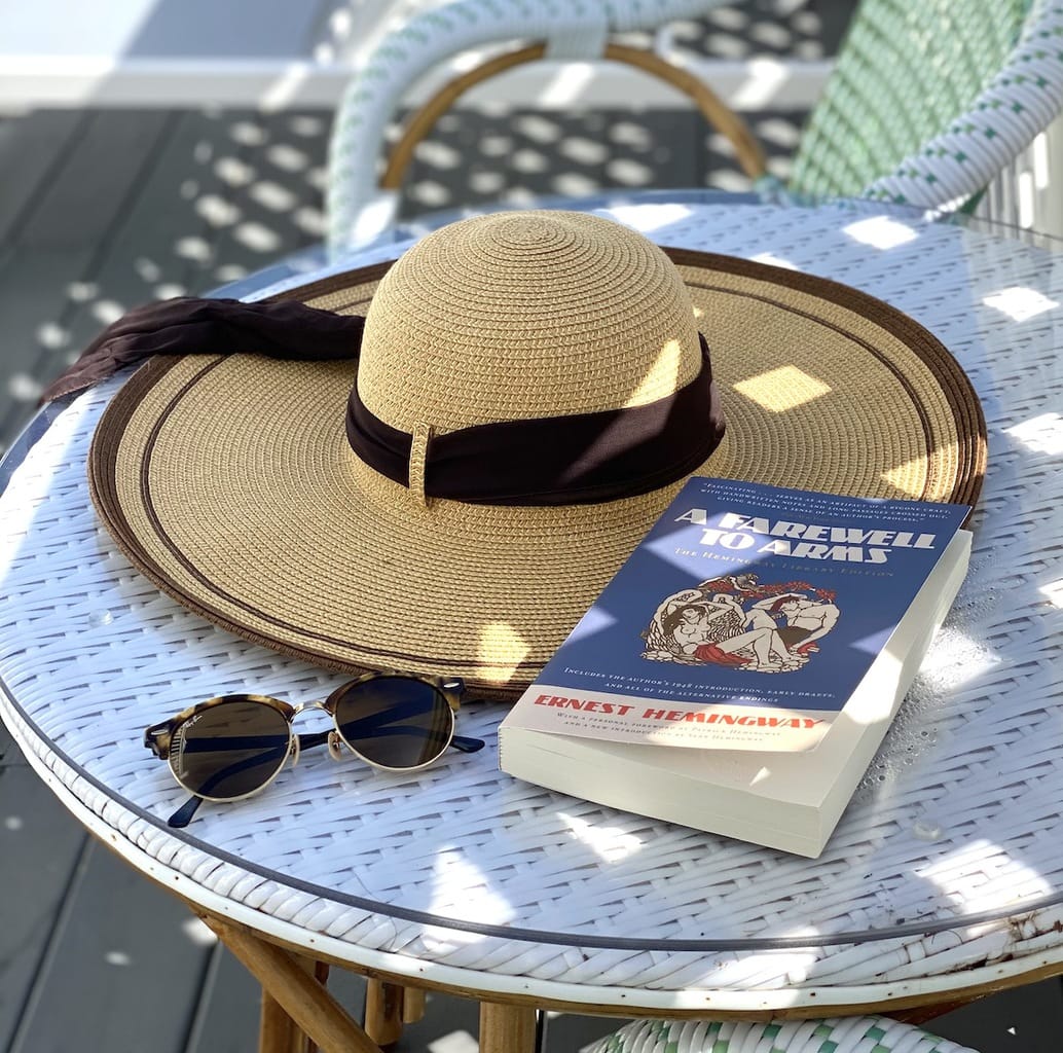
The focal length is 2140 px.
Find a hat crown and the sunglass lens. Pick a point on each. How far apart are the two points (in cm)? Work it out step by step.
Hat crown: pixel (524, 322), depth ~ 102.6 cm
Sunglass lens: pixel (229, 749), depth ~ 92.7 cm
Offset across the image ~ 23.2 cm
Depth offset = 102.6 - 92.7 = 9.9 cm
Distance = sqrt(offset across the image**2 + depth offset**2) = sqrt(23.2**2 + 9.9**2) = 25.2 cm
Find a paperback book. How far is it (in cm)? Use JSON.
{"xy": [744, 659], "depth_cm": 92.4}
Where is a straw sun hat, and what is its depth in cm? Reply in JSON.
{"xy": [511, 441], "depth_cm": 102.4}
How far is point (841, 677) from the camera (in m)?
0.904
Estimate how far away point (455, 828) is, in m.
0.910
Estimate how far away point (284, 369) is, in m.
1.203
